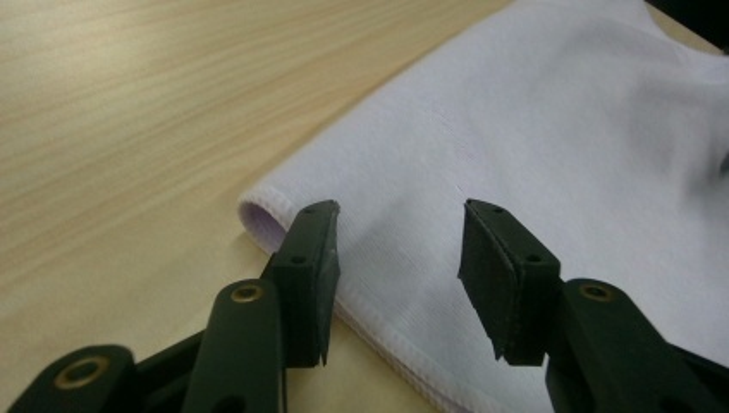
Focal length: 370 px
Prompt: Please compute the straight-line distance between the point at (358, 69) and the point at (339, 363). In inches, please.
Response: They're about 5.5 inches apart.

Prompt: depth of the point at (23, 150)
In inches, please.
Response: Around 4.8 inches.

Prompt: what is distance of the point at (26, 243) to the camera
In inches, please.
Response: I'd say 4.2 inches.

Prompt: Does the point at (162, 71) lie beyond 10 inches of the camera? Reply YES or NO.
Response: NO

